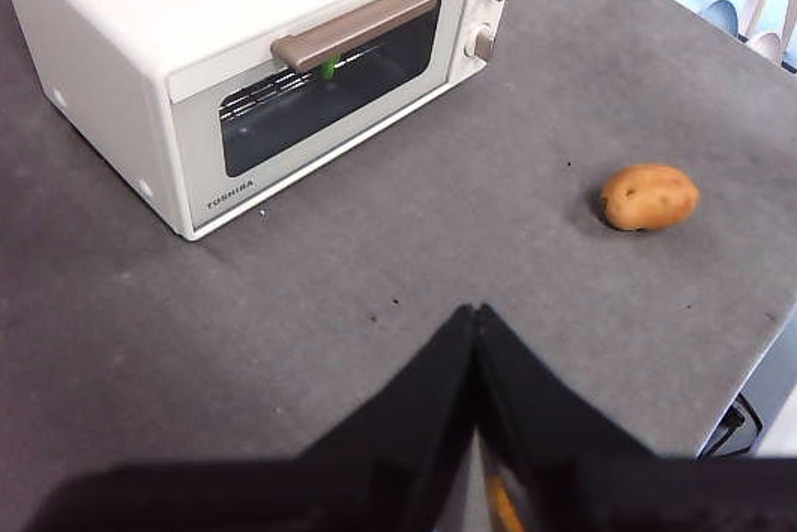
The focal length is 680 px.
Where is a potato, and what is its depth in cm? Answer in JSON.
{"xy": [647, 196], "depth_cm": 62.8}
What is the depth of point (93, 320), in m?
0.51
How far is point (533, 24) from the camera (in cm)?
84.5
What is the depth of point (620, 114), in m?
0.77
